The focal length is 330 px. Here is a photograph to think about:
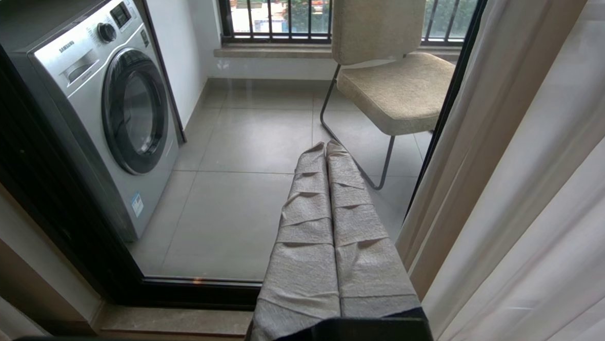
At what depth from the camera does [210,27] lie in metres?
1.602

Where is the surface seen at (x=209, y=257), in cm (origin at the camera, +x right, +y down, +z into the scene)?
(-31.6, 29.6, 112.9)

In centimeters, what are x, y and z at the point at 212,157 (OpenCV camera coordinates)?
(-39.6, -5.6, 144.8)

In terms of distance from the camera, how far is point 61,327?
1.025 meters

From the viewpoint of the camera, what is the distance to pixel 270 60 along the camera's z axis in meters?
1.679

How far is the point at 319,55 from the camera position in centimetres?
162.0

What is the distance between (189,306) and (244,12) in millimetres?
1336

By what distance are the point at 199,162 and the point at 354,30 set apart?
0.837m

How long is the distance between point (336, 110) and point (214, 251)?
89.5cm

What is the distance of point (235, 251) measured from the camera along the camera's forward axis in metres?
1.142

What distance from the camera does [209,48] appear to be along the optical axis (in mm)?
1670

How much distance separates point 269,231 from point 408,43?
0.979 metres

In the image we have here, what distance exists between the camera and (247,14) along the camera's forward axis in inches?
63.40

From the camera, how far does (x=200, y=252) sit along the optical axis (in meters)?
1.143

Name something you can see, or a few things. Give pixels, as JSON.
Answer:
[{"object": "chair", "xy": [388, 80]}, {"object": "washing machine", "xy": [107, 106]}]
